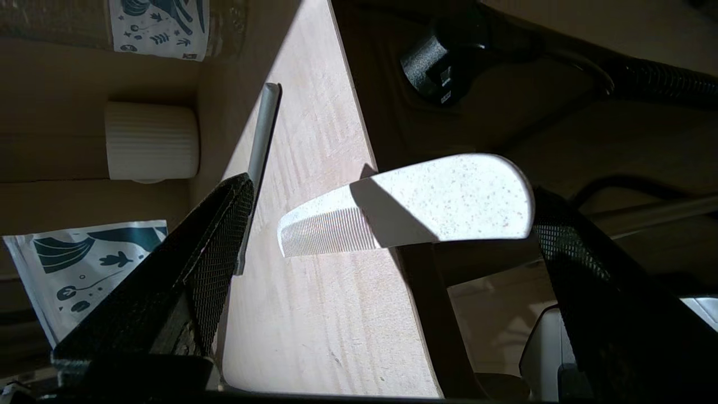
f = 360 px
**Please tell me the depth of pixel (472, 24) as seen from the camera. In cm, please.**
16.5 centimeters

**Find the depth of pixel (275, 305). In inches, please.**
10.7 inches

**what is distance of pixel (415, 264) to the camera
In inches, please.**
5.8 inches

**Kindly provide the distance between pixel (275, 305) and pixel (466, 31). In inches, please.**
8.6 inches

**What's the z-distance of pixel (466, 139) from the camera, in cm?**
19.5 centimeters

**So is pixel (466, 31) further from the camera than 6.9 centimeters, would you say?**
Yes

